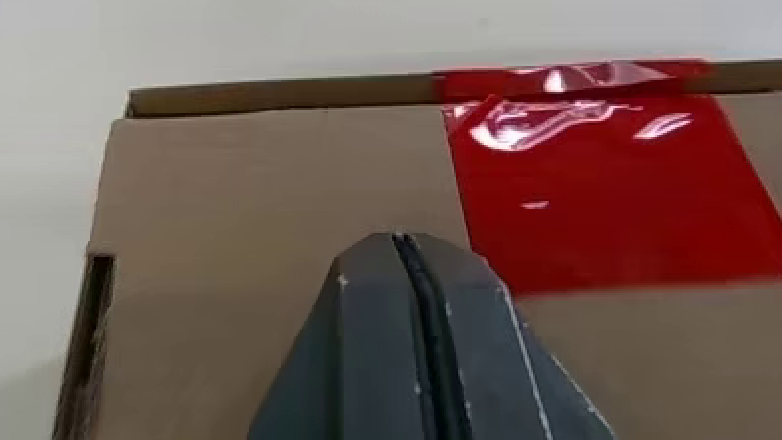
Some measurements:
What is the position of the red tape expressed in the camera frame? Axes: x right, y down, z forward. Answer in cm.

3.8, -0.5, 11.4

